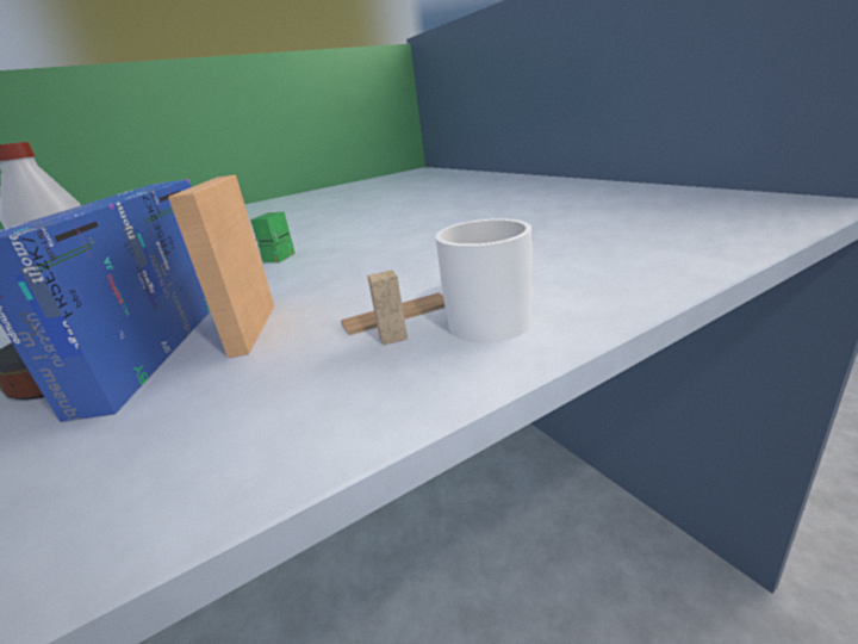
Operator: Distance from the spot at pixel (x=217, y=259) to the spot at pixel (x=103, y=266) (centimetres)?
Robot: 8.2 cm
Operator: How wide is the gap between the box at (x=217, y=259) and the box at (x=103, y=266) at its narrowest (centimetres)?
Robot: 5.7 cm
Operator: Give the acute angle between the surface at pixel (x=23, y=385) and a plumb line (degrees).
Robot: 0°
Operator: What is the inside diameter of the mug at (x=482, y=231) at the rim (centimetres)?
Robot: 6.8 cm
